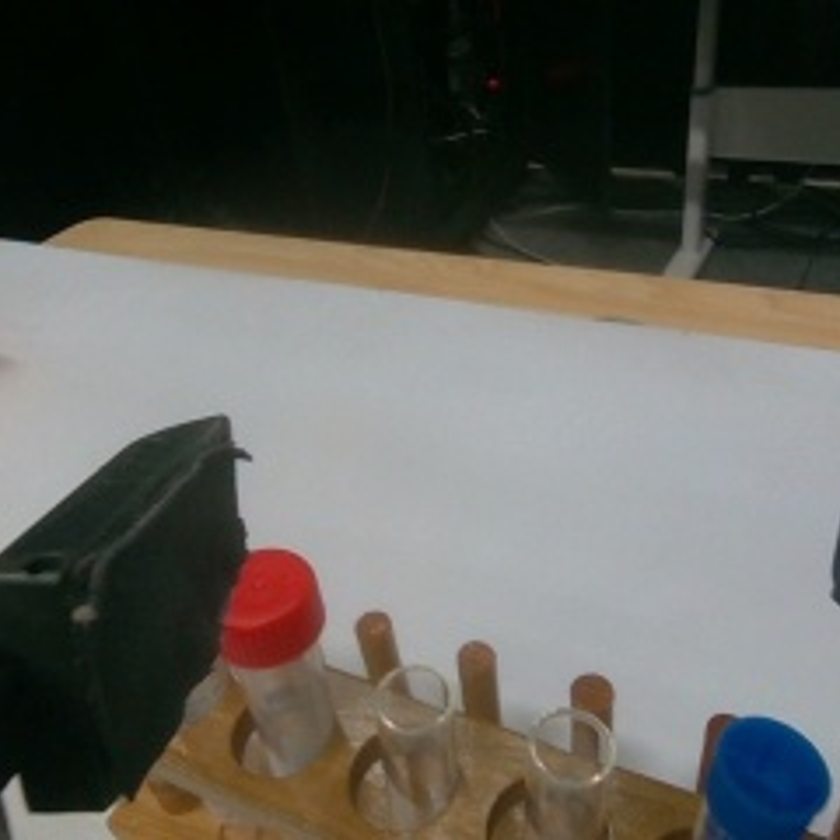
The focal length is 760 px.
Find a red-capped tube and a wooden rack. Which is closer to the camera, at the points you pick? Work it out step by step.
Red-capped tube: at (271, 610), depth ≈ 13.4 cm
Wooden rack: at (316, 789), depth ≈ 15.4 cm
Compare the depths: 13.4 < 15.4
Answer: red-capped tube
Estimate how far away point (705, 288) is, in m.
0.505
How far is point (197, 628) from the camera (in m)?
0.084
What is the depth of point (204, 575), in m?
0.084
